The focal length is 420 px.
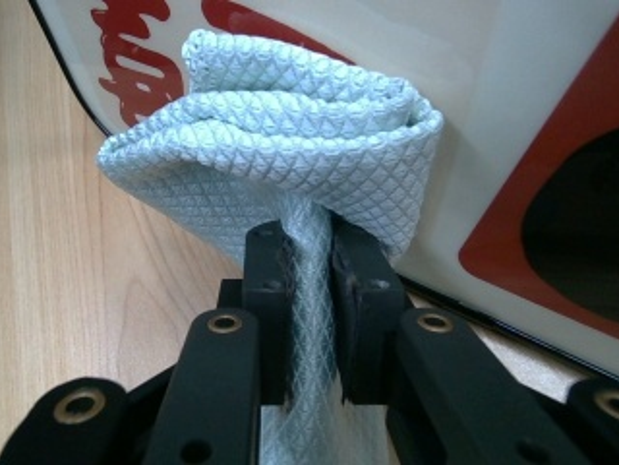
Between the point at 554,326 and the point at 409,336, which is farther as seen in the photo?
the point at 554,326

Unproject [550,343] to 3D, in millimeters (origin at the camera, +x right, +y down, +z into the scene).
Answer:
(54, 25, 99)

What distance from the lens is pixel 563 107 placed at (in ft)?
0.205

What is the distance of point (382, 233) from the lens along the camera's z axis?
91mm

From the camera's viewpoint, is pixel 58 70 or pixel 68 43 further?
pixel 58 70

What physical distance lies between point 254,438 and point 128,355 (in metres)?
0.090

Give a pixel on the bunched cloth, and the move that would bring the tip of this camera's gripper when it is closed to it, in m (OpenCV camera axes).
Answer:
[277,146], offset (-0.004, -0.025, -0.034)

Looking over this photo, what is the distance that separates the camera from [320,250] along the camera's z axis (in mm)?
90

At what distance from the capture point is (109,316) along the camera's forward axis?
131 millimetres

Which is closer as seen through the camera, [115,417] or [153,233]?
[115,417]

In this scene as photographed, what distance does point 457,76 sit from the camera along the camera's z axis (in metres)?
0.068

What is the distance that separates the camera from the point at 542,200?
0.243 feet

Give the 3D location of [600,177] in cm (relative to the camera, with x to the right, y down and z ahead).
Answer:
(4.3, -0.8, 6.6)

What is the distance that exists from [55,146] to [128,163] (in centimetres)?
11.1

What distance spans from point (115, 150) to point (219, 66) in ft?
0.101

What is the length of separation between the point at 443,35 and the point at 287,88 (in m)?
0.030

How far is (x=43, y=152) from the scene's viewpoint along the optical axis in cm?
17.2

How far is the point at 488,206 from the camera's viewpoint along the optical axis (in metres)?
0.081
